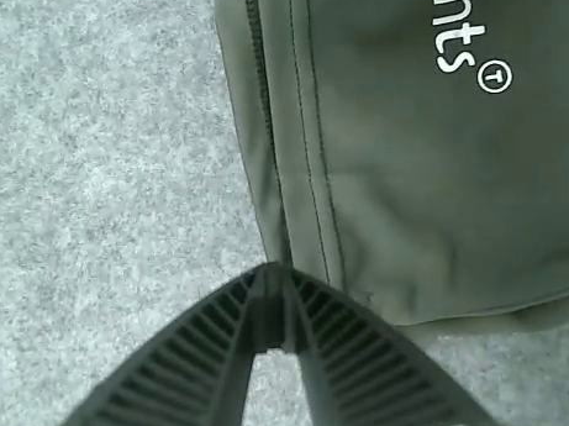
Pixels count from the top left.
What's the distance between the shirt at <475, 132> and the point at <382, 112>?
[A] 5.7 cm [B] 3.6 cm
B
What's the distance between the point at <414, 425> and the point at <316, 32>?
[A] 10.2 cm [B] 4.7 cm [C] 6.9 cm [D] 15.1 cm
D
Looking at this photo, what's the depth of the point at <382, 112>?
[A] 36.4 cm [B] 20.5 cm
B
The point at <175, 353> is how far from the camera?
[A] 24.9 cm [B] 15.8 cm [C] 10.0 cm
C
What is the Euclidean distance between the point at <175, 353> and the point at <216, 320>?
1.3 cm
